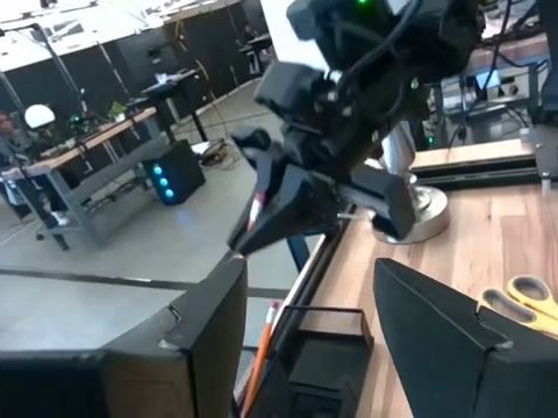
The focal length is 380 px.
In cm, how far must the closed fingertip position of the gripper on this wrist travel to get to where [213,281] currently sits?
3.5

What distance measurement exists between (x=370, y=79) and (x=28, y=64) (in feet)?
13.585

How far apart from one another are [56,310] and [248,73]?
175.07 inches

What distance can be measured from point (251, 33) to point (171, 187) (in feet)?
11.842

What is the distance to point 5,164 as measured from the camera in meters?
3.286

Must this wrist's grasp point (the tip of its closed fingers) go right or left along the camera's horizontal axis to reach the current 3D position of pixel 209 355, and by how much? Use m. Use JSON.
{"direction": "left", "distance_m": 0.024}

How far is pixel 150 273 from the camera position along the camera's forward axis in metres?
2.613

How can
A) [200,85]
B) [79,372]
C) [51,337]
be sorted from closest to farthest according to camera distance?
[79,372] < [51,337] < [200,85]

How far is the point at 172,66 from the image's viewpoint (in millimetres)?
4271

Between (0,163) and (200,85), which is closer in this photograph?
(0,163)

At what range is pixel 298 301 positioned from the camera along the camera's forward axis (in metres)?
0.539

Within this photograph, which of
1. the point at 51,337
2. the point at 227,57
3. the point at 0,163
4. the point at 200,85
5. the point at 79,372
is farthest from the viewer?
the point at 227,57

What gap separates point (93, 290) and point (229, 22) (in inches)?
176.39

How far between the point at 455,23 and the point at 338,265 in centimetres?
39.7

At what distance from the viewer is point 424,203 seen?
0.596m

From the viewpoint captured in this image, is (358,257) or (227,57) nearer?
(358,257)

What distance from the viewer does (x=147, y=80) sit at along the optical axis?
4110 mm

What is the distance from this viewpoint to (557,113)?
0.547 meters

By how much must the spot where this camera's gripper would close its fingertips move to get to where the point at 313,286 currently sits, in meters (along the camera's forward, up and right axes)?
(0.452, -0.095, 0.040)

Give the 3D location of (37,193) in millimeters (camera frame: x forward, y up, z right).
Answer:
(3246, 135, -2078)

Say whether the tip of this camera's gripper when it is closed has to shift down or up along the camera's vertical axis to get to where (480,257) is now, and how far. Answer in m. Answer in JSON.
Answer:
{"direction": "down", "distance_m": 0.046}

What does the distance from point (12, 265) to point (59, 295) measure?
130.7 cm

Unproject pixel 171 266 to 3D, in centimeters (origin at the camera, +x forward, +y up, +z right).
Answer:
(260.5, -39.8, -74.2)

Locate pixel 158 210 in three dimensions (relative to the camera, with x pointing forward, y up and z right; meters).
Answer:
(3.634, -0.017, -1.156)

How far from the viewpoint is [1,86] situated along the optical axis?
129.85 inches

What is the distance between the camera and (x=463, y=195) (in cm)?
64.6

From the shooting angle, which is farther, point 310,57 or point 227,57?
point 227,57
